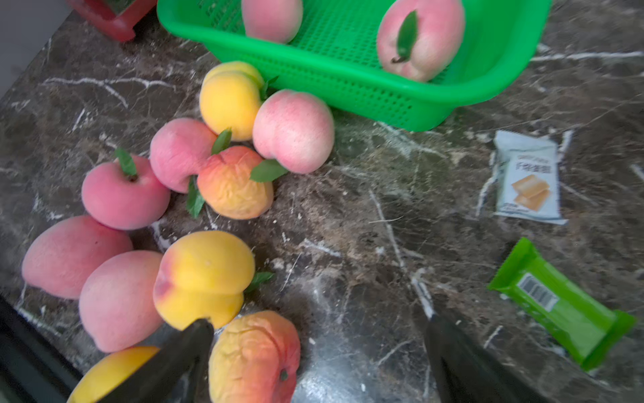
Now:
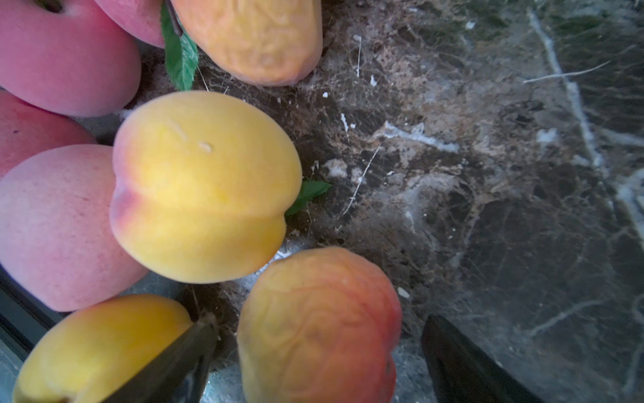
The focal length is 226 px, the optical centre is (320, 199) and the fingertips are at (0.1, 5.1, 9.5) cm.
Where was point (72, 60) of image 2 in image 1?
[138, 205]
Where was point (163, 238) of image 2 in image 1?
[181, 304]
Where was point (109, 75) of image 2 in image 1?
[153, 209]
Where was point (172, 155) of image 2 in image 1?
[192, 266]
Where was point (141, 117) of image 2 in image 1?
[179, 248]
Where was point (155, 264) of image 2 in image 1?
[173, 318]
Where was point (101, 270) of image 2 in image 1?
[137, 325]
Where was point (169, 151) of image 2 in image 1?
[191, 265]
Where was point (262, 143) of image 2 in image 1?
[234, 258]
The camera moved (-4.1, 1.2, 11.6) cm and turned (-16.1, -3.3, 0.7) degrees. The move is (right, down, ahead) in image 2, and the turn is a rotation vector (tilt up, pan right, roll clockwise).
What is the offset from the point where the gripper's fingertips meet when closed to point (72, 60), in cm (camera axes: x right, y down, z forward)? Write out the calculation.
Match in image 1: (138, 205)
Lens distortion: small, but non-square pixels can throw off triangulation
Depth ≈ 12.5 cm
Right of the camera ≈ -13.8 cm
Down from the camera ≈ -7.2 cm
Offset = (right, down, depth) - fingertips = (-13.8, -7.2, 12.5) - (0.1, 5.1, 9.5) = (-13.9, -12.3, 3.0) cm
If I closed now, would that point be between the fingertips? no
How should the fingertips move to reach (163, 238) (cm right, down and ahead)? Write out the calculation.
Match in image 1: (181, 304)
Lens distortion: small
With the camera's turn undone = (181, 304) rotated by (16.1, 3.3, -0.7) degrees = (209, 233)
Shift in x = 209 - 163 = 46 px
Pixels from centre = 209 - 320 = -111 px
Depth = (focal length × move right - pixels from centre × move ahead) / shift = (226 × (-4.1) - (-111) × 11.6) / 46 = (-926.6 - (-1287.6)) / 46 = 361 / 46 = 7.8 cm
Right of the camera = (x - centre x) × depth / focal length = (163 - 320) × 7.8 / 226 = -5.4 cm
Down from the camera = (y - centre y) × depth / focal length = (238 - 199) × 7.8 / 226 = 1.3 cm
Offset = (right, down, depth) - fingertips = (-5.4, 1.3, 7.8) - (0.1, 5.1, 9.5) = (-5.5, -3.8, -1.7) cm
If I closed now, would that point be between the fingertips? no
